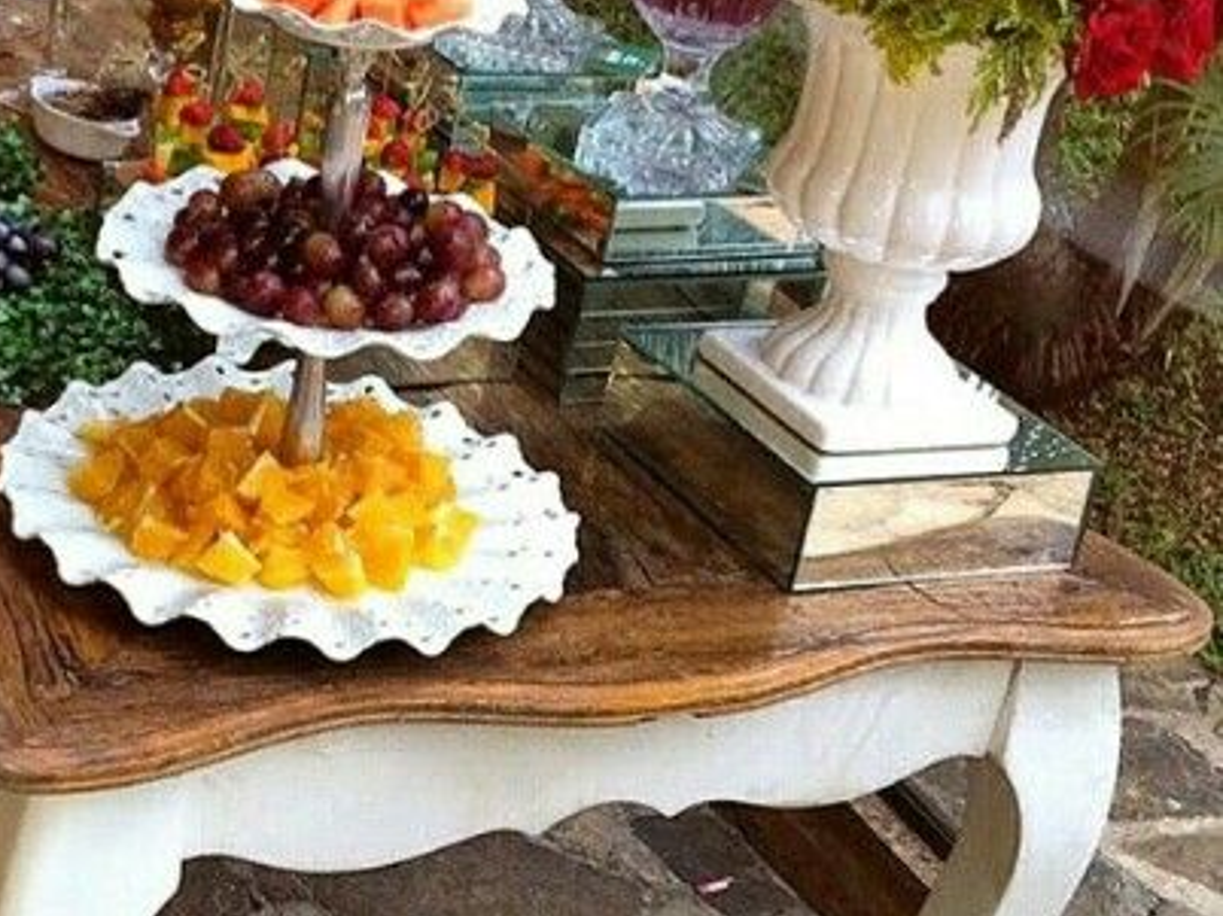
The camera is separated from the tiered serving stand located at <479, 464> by 85.9in.
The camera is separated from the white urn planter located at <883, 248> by 84.9in.
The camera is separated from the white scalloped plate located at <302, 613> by 78.3in.
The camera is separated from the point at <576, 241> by 93.2in.
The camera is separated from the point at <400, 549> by 80.1in.
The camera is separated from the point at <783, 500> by 85.0in.
